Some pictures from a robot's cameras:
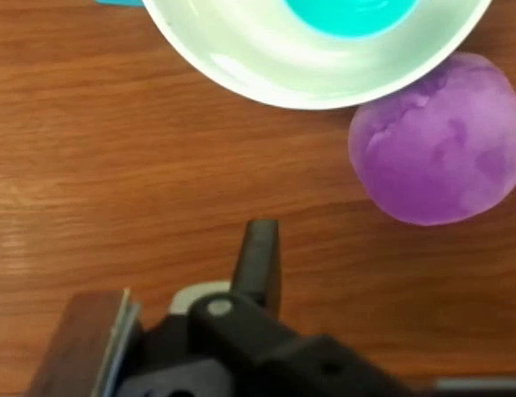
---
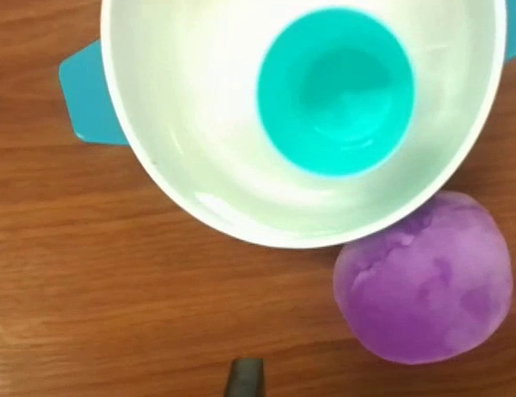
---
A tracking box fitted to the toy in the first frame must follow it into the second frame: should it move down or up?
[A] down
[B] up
[A] down
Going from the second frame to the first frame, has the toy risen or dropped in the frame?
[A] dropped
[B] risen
[B] risen
